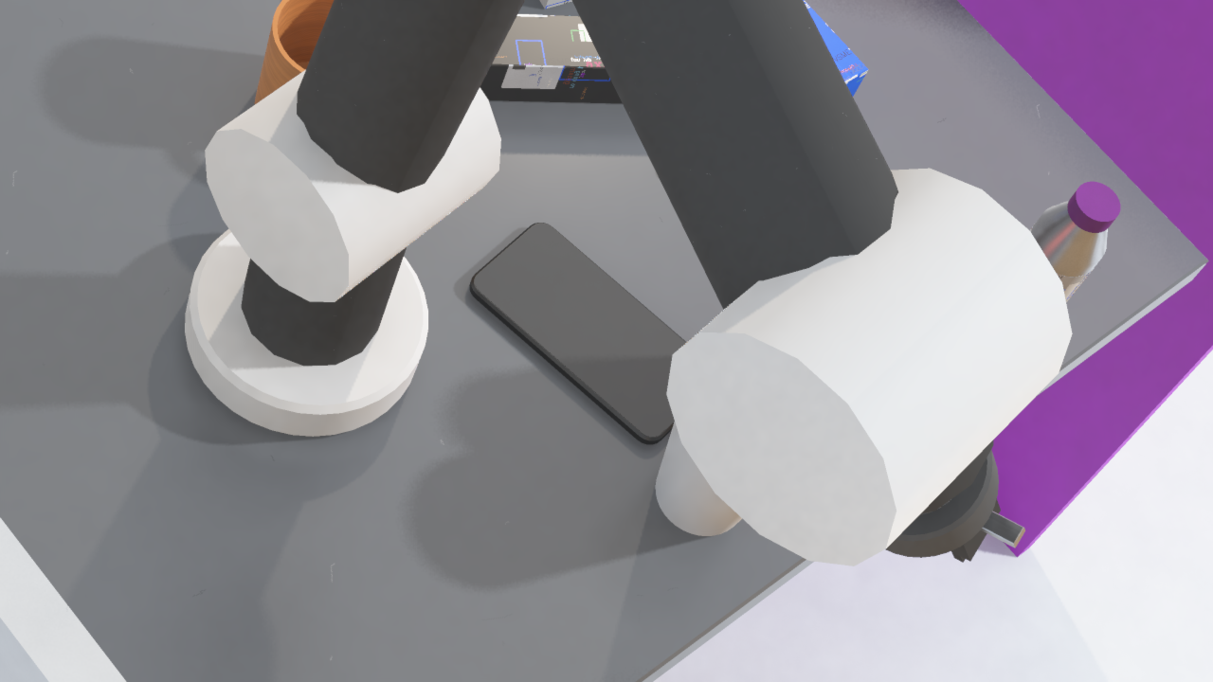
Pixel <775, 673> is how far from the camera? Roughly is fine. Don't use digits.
Two hundred thirty centimetres
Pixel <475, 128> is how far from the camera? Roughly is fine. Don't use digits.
One hundred twenty-nine centimetres
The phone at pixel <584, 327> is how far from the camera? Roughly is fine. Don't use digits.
One hundred fifty-one centimetres
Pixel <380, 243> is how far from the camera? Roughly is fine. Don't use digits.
One hundred twenty-seven centimetres
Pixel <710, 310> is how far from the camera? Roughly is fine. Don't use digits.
One hundred fifty-five centimetres
